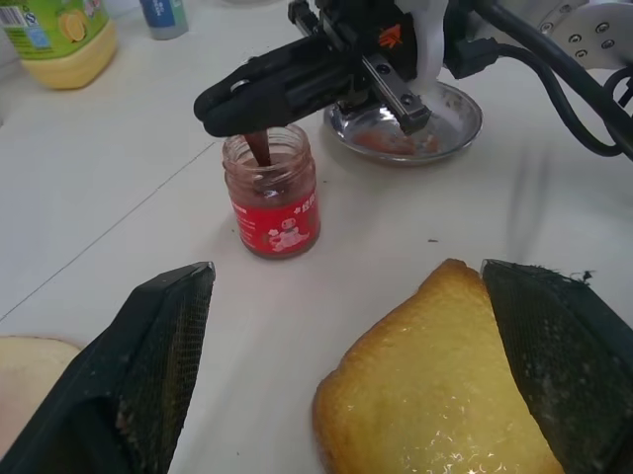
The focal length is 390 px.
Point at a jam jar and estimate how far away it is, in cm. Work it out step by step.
Location: (273, 197)
Endpoints: (231, 203), (314, 185)
Size in the image = sqrt((314 - 231)^2 + (203 - 185)^2) = 85 px
True size ≈ 5.1 cm
Depth = focal length * true size / size in the image = 390 * 5.1 / 85 = 23.4 cm
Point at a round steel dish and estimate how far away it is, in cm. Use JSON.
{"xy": [370, 132], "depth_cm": 36.0}
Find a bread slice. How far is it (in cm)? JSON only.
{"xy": [420, 399], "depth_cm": 18.1}
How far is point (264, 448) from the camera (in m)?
0.190
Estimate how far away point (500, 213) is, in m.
0.287
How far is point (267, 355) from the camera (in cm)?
22.3
